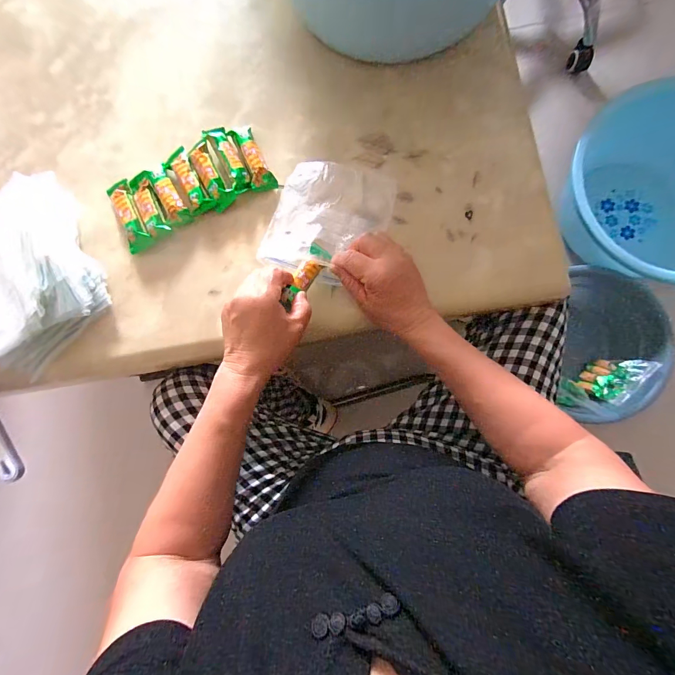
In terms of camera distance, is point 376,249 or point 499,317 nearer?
point 376,249

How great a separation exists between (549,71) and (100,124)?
1153 millimetres

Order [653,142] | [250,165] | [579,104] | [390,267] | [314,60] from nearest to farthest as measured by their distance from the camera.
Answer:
[390,267] → [250,165] → [314,60] → [653,142] → [579,104]

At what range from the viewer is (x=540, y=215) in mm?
413

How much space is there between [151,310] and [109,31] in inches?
15.73

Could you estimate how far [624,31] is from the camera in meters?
1.09

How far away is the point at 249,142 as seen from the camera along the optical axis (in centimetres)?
40.8

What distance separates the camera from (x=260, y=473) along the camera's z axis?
0.44 m

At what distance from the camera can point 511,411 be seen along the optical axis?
1.078ft

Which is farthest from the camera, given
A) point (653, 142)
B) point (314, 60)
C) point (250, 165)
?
point (653, 142)

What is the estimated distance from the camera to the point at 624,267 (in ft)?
2.58

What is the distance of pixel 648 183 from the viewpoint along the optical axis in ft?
2.81

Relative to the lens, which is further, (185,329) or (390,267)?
(185,329)

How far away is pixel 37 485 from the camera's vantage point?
3.509 ft

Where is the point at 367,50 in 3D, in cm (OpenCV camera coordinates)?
(3.8, -37.2, 44.4)

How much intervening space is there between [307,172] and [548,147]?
3.369ft

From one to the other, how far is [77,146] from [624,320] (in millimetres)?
1089

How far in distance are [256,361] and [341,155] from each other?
0.28 metres

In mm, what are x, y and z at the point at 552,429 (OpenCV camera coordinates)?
(198, 86, 314)

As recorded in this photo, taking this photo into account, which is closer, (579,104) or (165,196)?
(165,196)

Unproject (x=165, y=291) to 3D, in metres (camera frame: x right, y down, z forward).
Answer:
(-0.214, -0.057, 0.416)

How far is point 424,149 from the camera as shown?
16.56 inches

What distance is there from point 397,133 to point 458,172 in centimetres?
9.3
